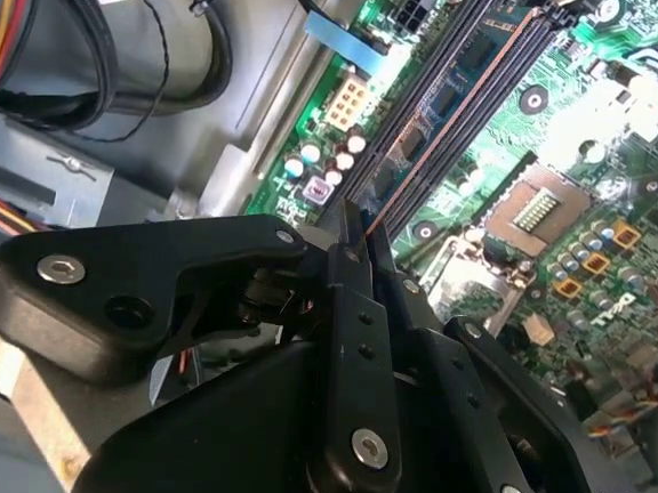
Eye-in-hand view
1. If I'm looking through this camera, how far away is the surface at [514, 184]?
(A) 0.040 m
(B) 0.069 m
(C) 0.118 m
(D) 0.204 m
(D) 0.204 m
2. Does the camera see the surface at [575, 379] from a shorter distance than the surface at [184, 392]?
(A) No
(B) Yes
(A) No
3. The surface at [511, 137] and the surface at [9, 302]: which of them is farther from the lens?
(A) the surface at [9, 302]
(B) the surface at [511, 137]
(B) the surface at [511, 137]
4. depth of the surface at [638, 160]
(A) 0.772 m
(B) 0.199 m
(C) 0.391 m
(B) 0.199 m
